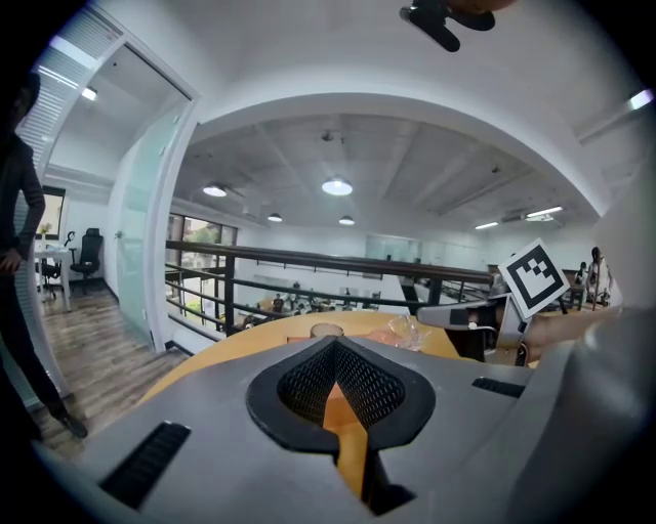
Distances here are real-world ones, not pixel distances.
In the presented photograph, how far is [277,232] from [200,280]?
11.201 feet

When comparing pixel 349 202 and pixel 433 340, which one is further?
pixel 349 202

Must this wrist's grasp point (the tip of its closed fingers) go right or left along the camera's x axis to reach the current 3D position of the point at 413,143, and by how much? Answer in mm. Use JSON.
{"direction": "right", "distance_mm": 1719}

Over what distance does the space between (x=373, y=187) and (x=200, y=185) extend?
16.758 ft

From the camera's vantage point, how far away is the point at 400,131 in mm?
2361

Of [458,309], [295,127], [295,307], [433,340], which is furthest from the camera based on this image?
[295,307]

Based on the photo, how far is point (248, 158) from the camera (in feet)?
10.350

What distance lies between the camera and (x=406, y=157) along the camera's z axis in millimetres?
3076

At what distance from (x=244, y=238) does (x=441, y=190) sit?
7.646 metres

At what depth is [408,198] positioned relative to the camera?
16.397 ft

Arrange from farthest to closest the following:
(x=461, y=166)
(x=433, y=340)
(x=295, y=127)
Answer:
(x=461, y=166) → (x=295, y=127) → (x=433, y=340)

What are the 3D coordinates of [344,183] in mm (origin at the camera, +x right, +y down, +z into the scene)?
(194, -1224, 2282)

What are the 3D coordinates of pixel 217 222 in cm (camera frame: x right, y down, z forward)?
(-397.6, -135.7, 460.2)

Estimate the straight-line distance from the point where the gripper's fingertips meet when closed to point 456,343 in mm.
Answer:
186

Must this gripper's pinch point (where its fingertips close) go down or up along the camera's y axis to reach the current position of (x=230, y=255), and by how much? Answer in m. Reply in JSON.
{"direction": "up", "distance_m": 0.095}

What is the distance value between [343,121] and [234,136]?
2.254 metres

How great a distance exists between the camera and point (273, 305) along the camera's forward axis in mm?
5820

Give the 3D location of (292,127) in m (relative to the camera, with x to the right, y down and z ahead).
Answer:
(-0.773, -2.610, 2.413)

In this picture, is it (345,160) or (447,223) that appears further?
(447,223)

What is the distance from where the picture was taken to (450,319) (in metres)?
0.159

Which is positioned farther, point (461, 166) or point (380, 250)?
point (380, 250)

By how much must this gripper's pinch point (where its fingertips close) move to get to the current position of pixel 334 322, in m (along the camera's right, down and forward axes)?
(0.000, 0.162, 0.413)

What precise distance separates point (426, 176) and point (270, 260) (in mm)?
4709

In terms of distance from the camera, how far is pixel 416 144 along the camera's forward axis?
8.630ft

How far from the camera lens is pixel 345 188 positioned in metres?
2.408

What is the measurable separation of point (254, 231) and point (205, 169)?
3.279m

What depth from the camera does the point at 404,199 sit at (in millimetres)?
5098
